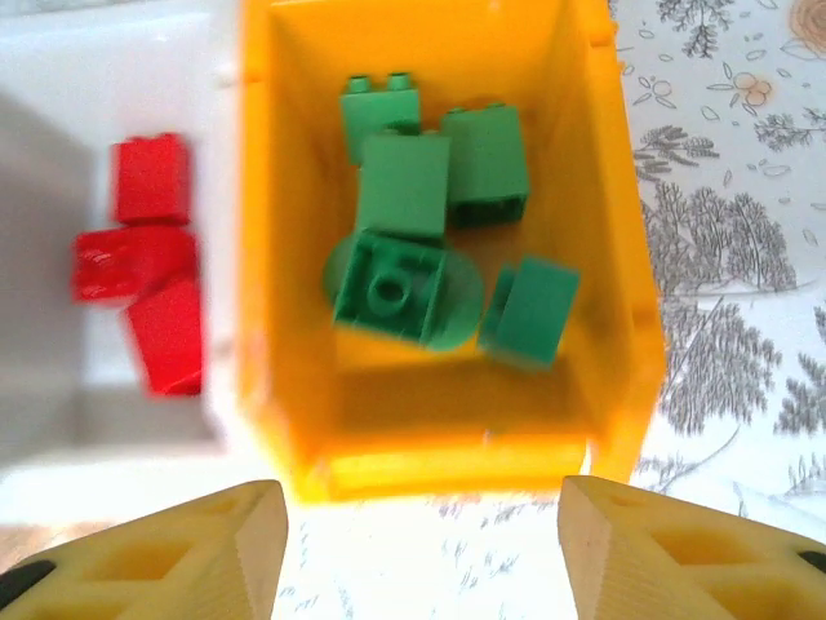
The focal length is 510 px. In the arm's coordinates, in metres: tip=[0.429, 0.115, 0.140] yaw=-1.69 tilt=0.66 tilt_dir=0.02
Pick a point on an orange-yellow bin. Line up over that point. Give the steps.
Orange-yellow bin: pixel (445, 472)
Spot straight below the gripper: (445, 465)
Gap right in the picture ≈ 0.000 m
Gap up in the picture ≈ -0.003 m
Picture right, in the arm's axes = (cos(yaw), sin(yaw)) = (cos(-1.69), sin(-1.69)) = (-0.119, -0.993)
Picture up, in the arm's axes = (-sin(yaw), cos(yaw)) = (0.993, -0.119)
Move = gap right · picture right + gap up · picture up = 0.000 · (-0.119, -0.993) + (-0.003) · (0.993, -0.119) = (-0.003, 0.000) m
New position = tip + move = (0.429, 0.115) + (-0.003, 0.000) = (0.426, 0.115) m
Distance to move = √((-0.003)² + 0.000²) = 0.003 m
Lined up already (within 0.02 m)? 0.003 < 0.02, so yes
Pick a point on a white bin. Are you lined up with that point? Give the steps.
White bin: pixel (52, 375)
Spot straight below the gripper: (445, 465)
Gap right in the picture ≈ -0.168 m
Gap up in the picture ≈ 0.035 m
Picture right, in the arm's axes = (cos(yaw), sin(yaw)) = (cos(-1.69), sin(-1.69)) = (-0.119, -0.993)
Picture up, in the arm's axes = (-sin(yaw), cos(yaw)) = (0.993, -0.119)
Move = gap right · picture right + gap up · picture up = -0.168 · (-0.119, -0.993) + 0.035 · (0.993, -0.119) = (0.055, 0.163) m
New position = tip + move = (0.429, 0.115) + (0.055, 0.163) = (0.484, 0.278) m
Distance to move = √(0.055² + 0.163²) = 0.172 m
Lined up (within 0.02 m)? 0.172 ≥ 0.02, so no
